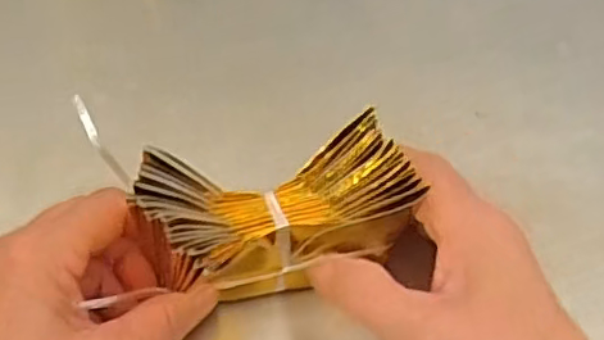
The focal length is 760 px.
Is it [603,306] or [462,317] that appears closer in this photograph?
[462,317]

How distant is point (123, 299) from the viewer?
31.6 cm

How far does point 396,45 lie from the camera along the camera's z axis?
0.438 metres

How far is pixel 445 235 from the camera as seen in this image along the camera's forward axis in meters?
0.303

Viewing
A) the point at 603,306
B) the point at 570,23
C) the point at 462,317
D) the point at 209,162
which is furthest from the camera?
the point at 570,23

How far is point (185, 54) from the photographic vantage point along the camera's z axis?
434 millimetres

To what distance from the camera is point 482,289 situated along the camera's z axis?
0.286 metres

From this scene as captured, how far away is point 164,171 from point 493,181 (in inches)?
7.15

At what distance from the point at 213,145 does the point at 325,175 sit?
0.333 feet

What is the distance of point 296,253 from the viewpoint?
334 millimetres

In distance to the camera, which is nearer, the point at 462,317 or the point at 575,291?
the point at 462,317

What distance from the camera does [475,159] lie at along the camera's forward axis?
1.338 ft

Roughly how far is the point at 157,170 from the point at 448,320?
12.6cm

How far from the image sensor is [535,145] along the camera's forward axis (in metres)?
0.413

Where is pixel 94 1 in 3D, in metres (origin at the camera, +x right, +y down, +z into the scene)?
(-0.124, -0.100, 0.451)

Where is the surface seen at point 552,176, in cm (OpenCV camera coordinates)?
(13.0, 0.3, 40.3)

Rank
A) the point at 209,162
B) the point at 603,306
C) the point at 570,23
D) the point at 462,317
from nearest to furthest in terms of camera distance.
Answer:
the point at 462,317 → the point at 603,306 → the point at 209,162 → the point at 570,23

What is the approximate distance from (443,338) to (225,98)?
201mm

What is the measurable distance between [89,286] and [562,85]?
0.281 m

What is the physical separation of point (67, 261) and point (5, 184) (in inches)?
4.26

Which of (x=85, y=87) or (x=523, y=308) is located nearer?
(x=523, y=308)

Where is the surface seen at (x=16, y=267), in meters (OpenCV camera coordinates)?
(-0.107, 0.036, 0.280)

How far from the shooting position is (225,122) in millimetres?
415
